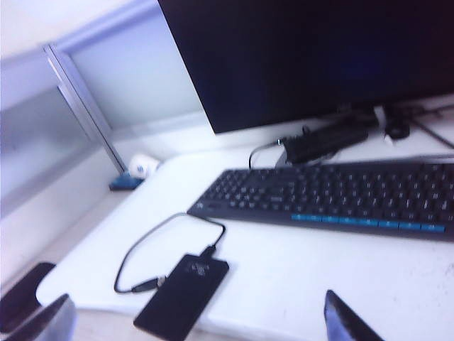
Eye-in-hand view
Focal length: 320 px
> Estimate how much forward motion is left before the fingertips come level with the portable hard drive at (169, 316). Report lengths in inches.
7.0 inches.
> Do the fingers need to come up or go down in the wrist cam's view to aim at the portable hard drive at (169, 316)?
Down.
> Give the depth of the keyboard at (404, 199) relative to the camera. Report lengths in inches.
15.8 inches.
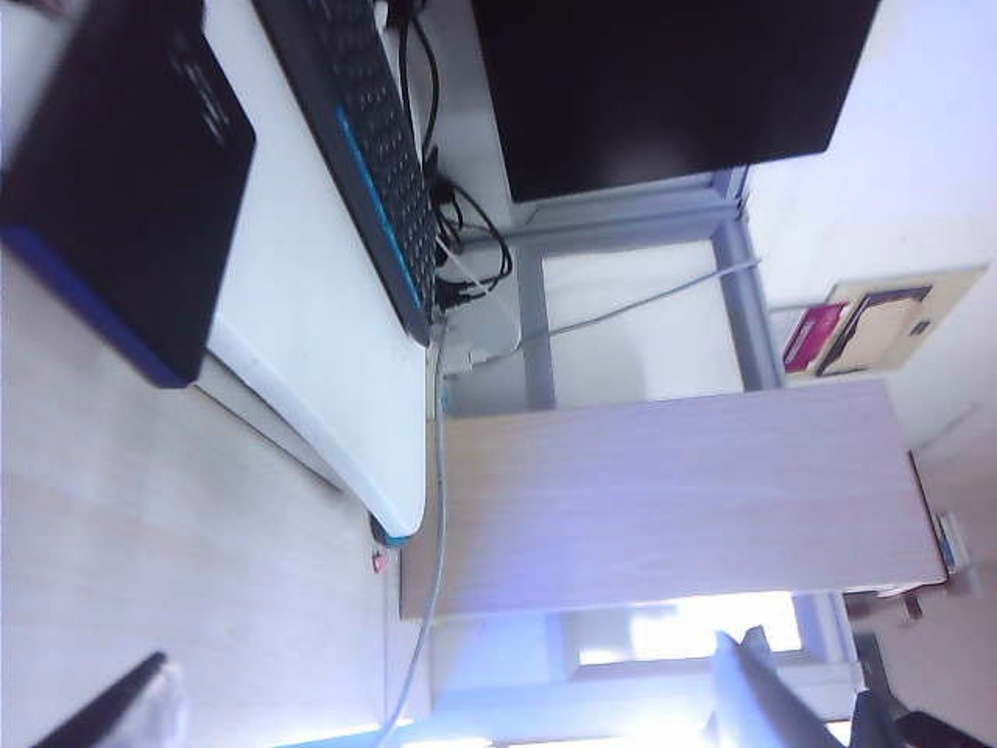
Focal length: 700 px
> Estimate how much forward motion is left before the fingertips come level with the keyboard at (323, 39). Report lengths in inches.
13.2 inches.
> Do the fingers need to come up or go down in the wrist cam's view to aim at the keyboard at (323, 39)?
Up.
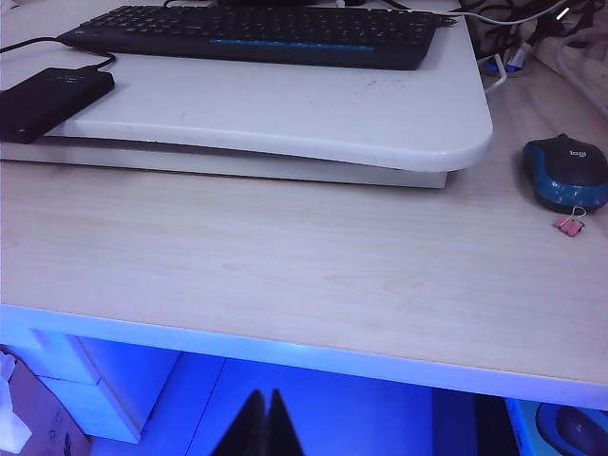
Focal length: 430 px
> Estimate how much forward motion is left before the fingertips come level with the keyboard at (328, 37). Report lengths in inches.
16.6 inches.
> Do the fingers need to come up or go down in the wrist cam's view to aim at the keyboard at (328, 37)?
Up.
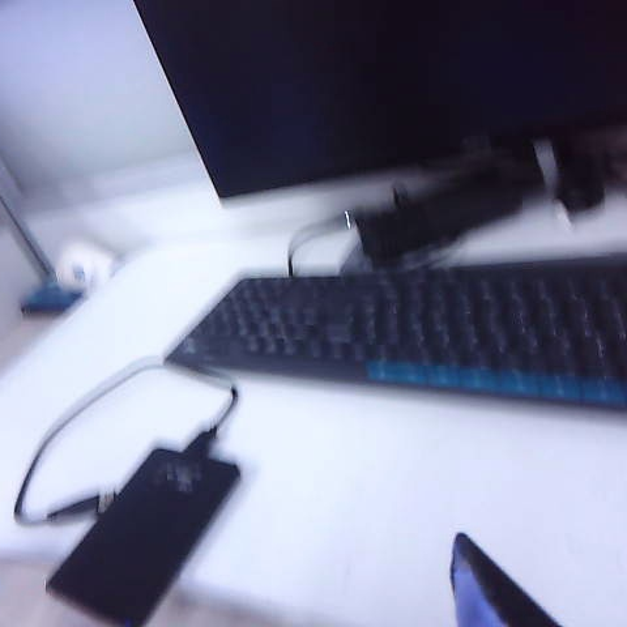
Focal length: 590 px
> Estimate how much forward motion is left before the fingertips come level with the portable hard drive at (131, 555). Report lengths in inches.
6.7 inches.
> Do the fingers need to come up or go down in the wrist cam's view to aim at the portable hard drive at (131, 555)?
Down.
